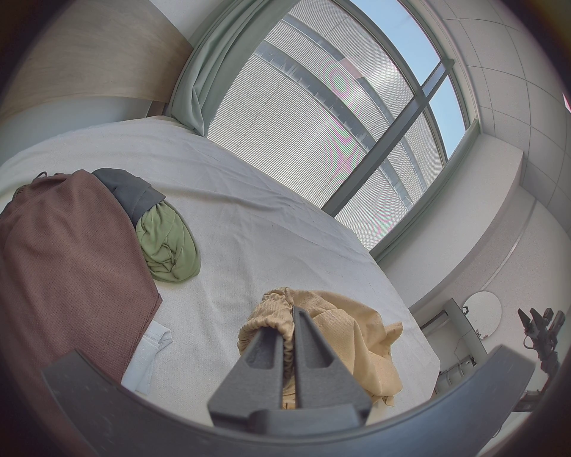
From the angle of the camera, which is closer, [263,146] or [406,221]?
[263,146]

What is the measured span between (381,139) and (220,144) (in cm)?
142.6

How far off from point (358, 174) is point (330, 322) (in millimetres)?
1525

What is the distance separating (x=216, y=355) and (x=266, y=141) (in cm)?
120.7

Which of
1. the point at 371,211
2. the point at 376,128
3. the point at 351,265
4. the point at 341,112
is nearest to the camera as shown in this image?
the point at 351,265

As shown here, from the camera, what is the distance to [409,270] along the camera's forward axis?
4.945 ft

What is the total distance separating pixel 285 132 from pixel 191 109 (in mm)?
657

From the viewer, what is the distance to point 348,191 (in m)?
1.381

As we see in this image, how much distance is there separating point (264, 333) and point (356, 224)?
1.775m

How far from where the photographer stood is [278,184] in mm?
1072

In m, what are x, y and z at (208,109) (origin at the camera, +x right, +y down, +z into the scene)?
(-0.479, -0.746, 0.755)

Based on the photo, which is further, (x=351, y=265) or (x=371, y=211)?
(x=371, y=211)

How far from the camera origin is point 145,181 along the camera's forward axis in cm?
22.2

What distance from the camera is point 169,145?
0.468 metres

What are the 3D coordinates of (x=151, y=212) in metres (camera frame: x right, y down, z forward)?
(-0.216, -0.027, 0.200)

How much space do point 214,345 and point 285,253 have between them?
0.308 metres

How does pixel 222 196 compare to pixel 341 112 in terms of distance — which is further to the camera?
pixel 341 112

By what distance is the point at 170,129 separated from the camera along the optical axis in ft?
1.891

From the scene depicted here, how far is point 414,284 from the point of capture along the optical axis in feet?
4.627

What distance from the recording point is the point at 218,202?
41.3cm

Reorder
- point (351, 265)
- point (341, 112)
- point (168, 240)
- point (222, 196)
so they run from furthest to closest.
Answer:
point (341, 112) > point (351, 265) > point (222, 196) > point (168, 240)

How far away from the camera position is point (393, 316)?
0.570 m

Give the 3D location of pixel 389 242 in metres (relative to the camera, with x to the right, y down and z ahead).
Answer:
(1.323, 0.170, 1.728)
